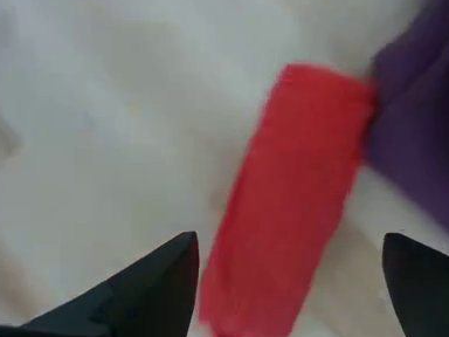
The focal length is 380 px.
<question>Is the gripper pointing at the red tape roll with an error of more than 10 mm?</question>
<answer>Yes</answer>
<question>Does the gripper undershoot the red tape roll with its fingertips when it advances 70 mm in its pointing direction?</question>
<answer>No</answer>
